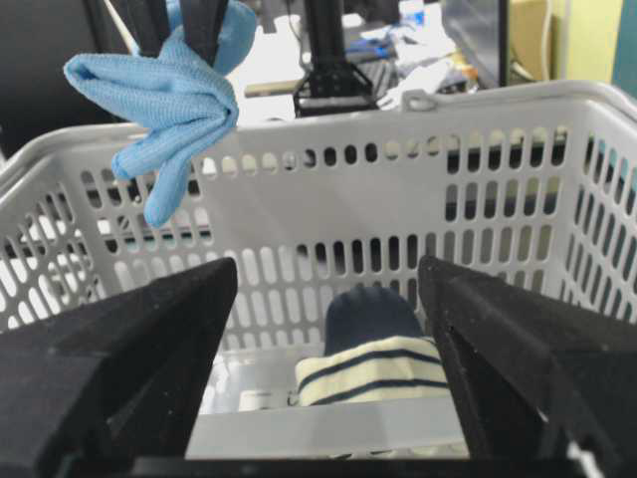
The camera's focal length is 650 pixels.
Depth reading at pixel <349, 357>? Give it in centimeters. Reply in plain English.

Maybe 38.4 cm.

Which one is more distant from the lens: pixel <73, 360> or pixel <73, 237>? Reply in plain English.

Pixel <73, 237>, I'd say.

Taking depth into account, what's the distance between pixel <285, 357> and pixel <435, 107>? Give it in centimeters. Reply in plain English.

roughly 22.9 cm

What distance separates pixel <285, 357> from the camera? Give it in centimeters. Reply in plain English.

Somewhere near 52.8 cm.

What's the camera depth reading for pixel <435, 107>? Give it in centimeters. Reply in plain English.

47.2 cm from the camera.

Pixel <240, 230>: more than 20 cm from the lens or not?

yes

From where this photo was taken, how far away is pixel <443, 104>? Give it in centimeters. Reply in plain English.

Roughly 47.0 cm.

